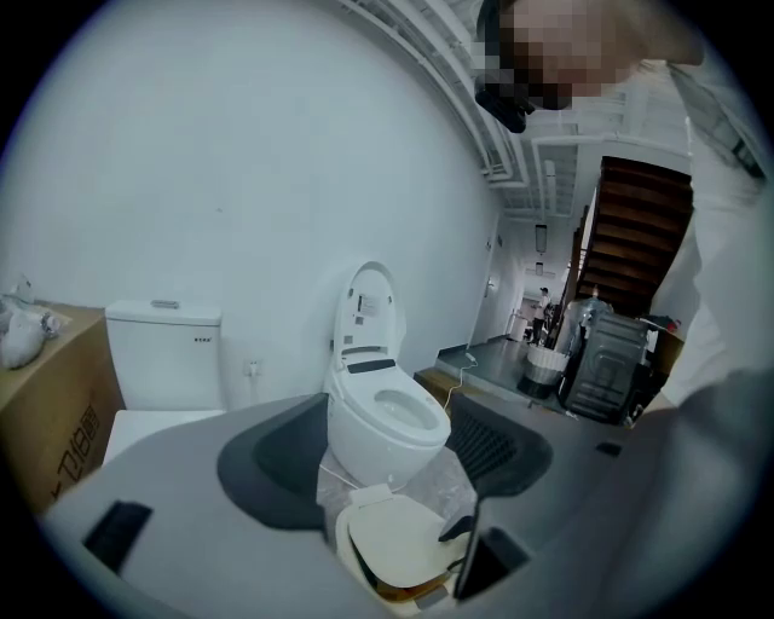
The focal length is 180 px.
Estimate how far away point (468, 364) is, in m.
1.845
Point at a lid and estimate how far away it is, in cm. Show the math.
Position in the image: (369, 317)
Edges: (369, 261), (369, 352)
Span in pixels = 352 - 261 = 91 px
Real span: about 47.2 cm
Distance from the camera = focal length * real span / span in pixels = 180 * 47.2 / 91 = 93.4 cm
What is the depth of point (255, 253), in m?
0.581
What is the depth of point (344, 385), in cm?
70.5
